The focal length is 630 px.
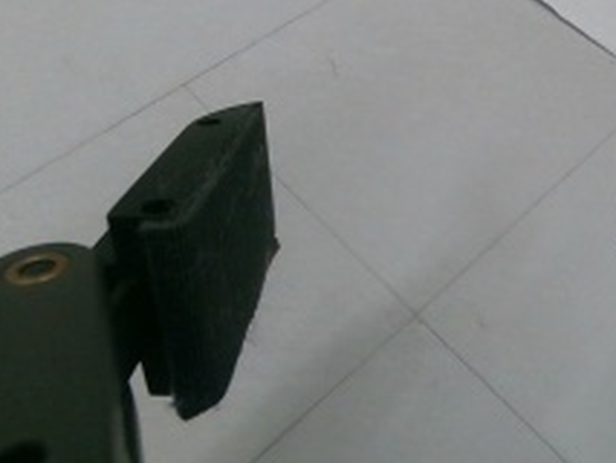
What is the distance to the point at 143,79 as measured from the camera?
18.2 centimetres

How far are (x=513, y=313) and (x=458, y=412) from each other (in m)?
0.026

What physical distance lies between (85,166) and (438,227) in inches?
3.54

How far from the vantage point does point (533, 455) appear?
0.124 metres

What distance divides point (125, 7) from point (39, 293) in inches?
5.62

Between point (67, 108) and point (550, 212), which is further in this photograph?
point (67, 108)

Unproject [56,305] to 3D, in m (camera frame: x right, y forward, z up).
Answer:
(-0.027, 0.075, -0.008)

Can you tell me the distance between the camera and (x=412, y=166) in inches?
6.34

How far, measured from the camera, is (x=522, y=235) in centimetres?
14.9

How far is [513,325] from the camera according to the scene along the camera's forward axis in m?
0.138

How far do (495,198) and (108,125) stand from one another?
0.103m

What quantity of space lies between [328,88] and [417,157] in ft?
0.111

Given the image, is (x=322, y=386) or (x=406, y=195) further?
(x=406, y=195)

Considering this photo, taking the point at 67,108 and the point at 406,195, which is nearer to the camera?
the point at 406,195

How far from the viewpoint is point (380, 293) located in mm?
144

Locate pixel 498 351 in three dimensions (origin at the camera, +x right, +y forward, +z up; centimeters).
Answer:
(4.2, 13.5, -2.7)

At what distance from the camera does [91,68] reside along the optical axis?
0.185 meters

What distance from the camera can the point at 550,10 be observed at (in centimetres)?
18.5

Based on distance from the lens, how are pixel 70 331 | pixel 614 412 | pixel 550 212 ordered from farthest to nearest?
1. pixel 550 212
2. pixel 614 412
3. pixel 70 331

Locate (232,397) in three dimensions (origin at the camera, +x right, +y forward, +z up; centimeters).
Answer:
(-1.5, 13.6, -3.5)

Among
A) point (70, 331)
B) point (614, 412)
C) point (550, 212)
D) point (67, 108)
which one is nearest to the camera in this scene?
point (70, 331)

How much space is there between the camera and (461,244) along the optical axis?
0.488 feet

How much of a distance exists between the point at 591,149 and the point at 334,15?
8.6 centimetres
